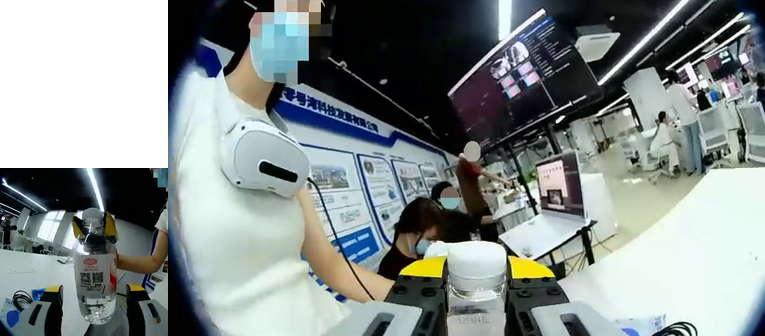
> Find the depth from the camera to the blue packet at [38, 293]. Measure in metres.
approx. 0.30 meters
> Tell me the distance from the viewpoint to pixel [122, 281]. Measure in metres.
approx. 2.09 meters
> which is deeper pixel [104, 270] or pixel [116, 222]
pixel [116, 222]
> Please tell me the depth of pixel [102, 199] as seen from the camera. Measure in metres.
approx. 2.02 meters
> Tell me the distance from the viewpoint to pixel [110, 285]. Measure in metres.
approx. 0.07 meters
